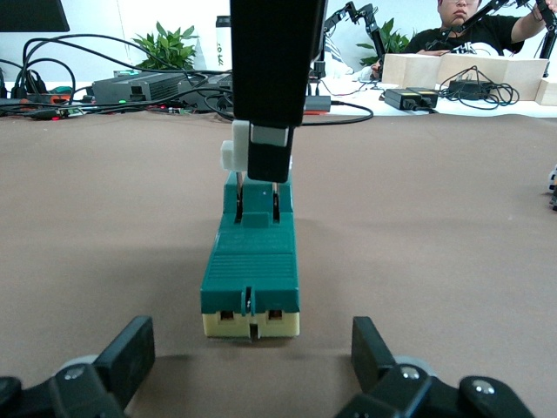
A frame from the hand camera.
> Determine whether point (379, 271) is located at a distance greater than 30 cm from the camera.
No
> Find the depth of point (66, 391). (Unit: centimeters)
Approximately 9.7 cm.
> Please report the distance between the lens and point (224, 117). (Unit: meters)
Roughly 0.588 m.
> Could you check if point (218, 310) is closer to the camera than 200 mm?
Yes
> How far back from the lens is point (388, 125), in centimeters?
Close to 54.6 cm.
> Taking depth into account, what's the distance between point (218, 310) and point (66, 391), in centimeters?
Estimated: 6.1 cm.
